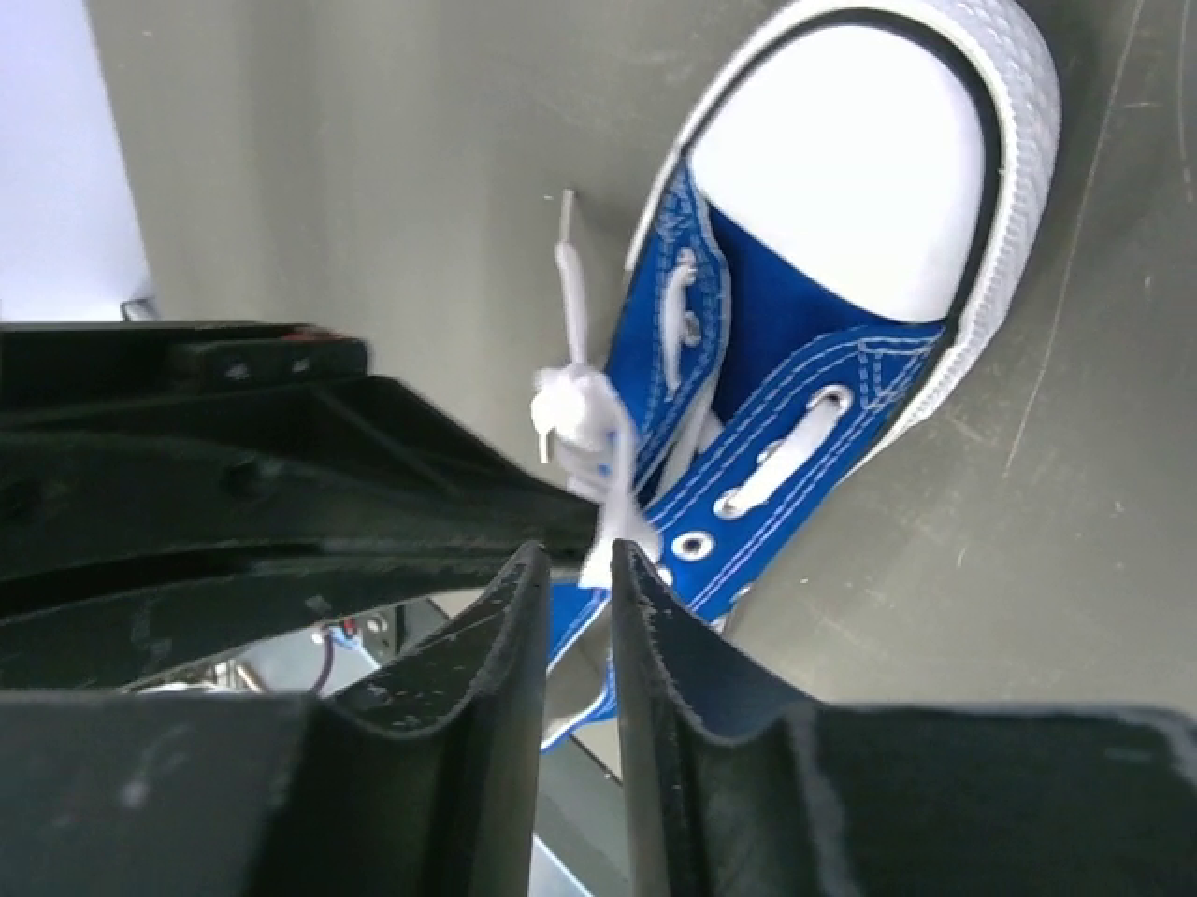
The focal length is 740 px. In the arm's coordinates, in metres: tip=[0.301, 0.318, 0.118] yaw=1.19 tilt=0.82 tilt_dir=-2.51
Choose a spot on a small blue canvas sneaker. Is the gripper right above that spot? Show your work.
Small blue canvas sneaker: pixel (836, 228)
Going straight down, the gripper lands at: (688, 485)
Gap right in the picture ≈ 0.019 m
Gap up in the picture ≈ 0.059 m
Picture right, in the arm's axes = (cos(yaw), sin(yaw)) = (cos(1.19), sin(1.19)) = (0.372, 0.928)
Picture up, in the arm's axes = (-sin(yaw), cos(yaw)) = (-0.928, 0.372)
Move = gap right * picture right + gap up * picture up = 0.019 * (0.372, 0.928) + 0.059 * (-0.928, 0.372) = (-0.048, 0.040) m
New position = tip + move = (0.301, 0.318) + (-0.048, 0.040) = (0.253, 0.358) m
Length of the move = sqrt((-0.048)^2 + 0.040^2) = 0.062 m
Lined up (within 0.02 m)? 0.062 >= 0.02, so no
